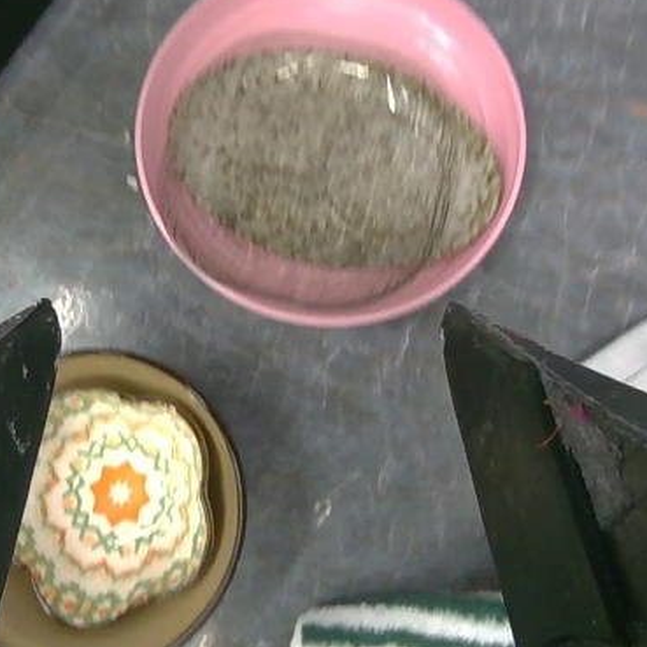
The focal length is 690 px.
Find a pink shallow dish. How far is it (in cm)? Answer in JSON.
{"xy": [353, 4], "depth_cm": 38.1}
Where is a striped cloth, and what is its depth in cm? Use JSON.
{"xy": [414, 621], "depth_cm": 29.1}
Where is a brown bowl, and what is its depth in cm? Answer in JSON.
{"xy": [169, 621], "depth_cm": 27.6}
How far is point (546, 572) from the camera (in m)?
0.099
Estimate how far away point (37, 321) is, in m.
0.137
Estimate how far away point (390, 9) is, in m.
0.378
